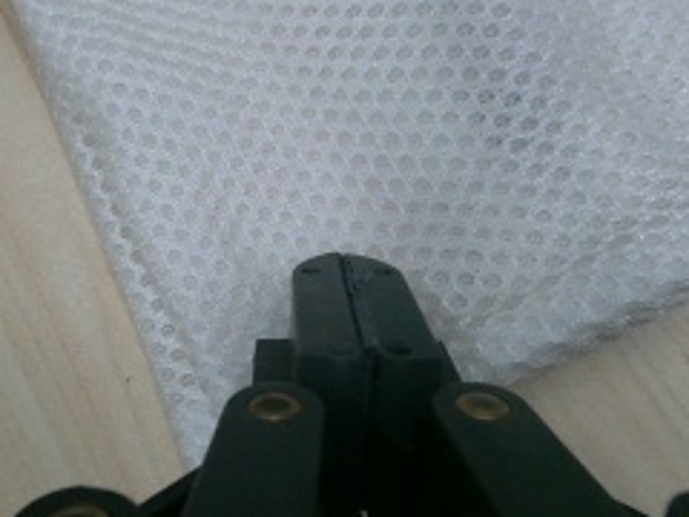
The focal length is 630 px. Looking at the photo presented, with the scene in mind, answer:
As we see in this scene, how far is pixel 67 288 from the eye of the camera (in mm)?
117

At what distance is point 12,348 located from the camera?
115mm

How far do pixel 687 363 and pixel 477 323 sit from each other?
1.74 inches

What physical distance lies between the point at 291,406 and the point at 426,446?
0.02 m

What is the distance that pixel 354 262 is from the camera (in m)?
0.10

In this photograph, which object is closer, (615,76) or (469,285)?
(469,285)

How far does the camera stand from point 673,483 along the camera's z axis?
0.11 meters

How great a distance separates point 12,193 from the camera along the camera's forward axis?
12.0 centimetres

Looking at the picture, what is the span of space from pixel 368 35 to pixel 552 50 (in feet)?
0.11

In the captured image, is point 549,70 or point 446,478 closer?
point 446,478

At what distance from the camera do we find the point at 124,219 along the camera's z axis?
0.376 ft

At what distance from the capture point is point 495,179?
0.12 meters

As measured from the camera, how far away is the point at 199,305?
0.314 ft

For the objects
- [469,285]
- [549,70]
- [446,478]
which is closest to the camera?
[446,478]

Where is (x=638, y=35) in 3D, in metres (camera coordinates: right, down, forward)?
(0.055, -0.042, 0.122)

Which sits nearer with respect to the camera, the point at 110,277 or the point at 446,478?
the point at 446,478

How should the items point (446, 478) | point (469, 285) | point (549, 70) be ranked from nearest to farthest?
point (446, 478) < point (469, 285) < point (549, 70)

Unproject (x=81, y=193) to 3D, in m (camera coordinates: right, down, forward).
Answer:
(-0.052, -0.013, 0.120)

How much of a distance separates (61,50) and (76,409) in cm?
7.2

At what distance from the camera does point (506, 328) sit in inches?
3.77

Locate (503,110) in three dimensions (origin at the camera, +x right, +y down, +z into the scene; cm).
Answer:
(2.9, -2.8, 12.0)

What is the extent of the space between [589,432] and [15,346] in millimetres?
107

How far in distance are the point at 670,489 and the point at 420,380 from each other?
2.50 inches
